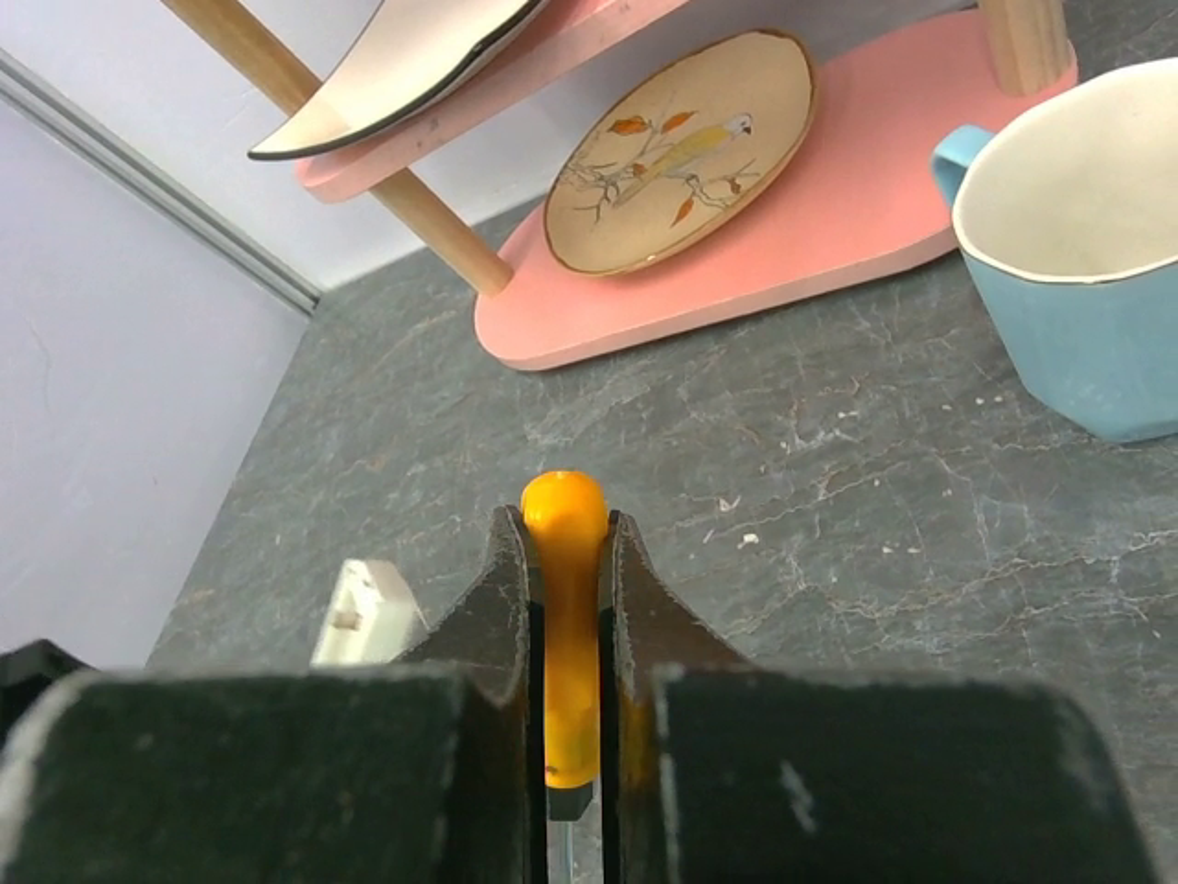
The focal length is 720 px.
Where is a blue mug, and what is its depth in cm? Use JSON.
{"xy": [1064, 197], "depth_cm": 23.9}
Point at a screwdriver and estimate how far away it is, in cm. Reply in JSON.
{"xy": [565, 516], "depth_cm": 12.4}
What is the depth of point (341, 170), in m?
0.370
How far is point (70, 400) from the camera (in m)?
0.706
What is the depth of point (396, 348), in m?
0.671
